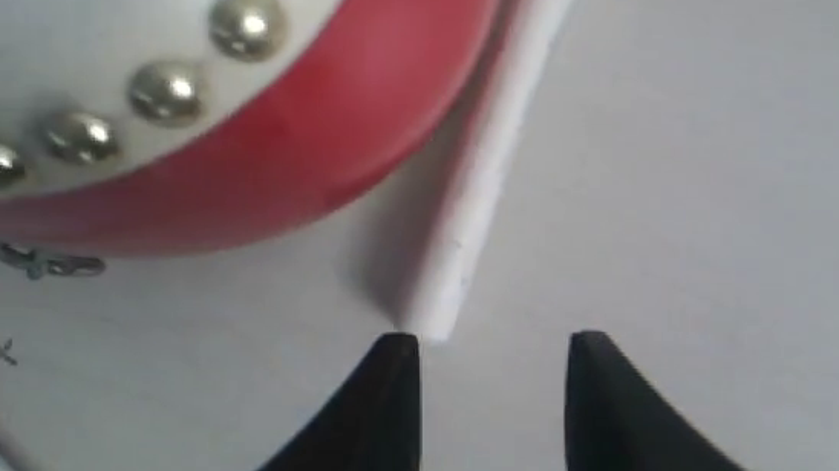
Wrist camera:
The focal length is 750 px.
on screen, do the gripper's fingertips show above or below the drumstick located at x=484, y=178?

below

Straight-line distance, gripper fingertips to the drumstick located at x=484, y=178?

approx. 7 centimeters

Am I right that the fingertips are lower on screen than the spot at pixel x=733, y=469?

no

